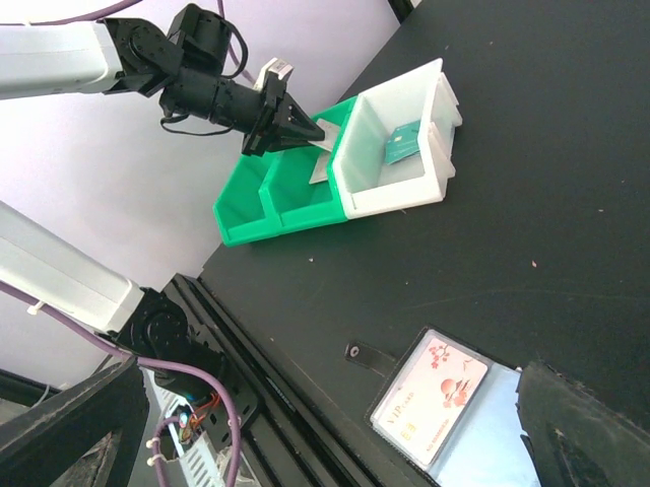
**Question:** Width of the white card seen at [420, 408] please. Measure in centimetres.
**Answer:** Probably around 5.9 cm.

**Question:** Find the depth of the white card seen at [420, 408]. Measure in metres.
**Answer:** I'd estimate 0.311 m.

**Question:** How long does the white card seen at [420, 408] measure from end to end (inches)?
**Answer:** Looks like 3.5 in.

